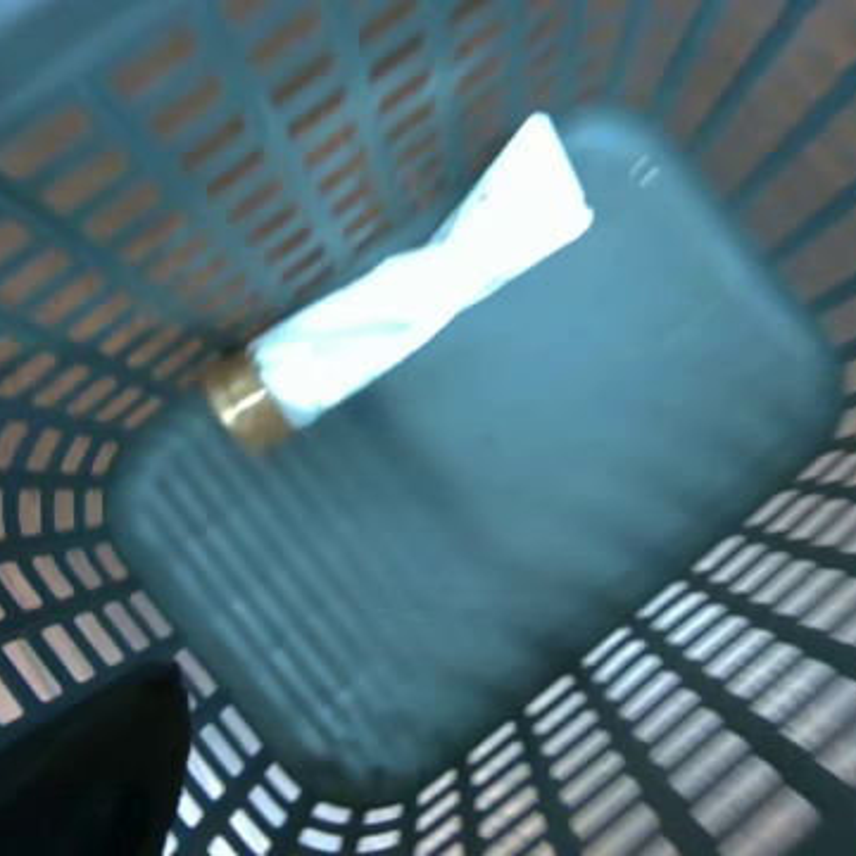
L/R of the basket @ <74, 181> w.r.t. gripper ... left
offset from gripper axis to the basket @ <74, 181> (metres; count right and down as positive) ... [-0.126, -0.039]
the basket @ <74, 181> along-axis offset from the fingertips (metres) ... 0.159
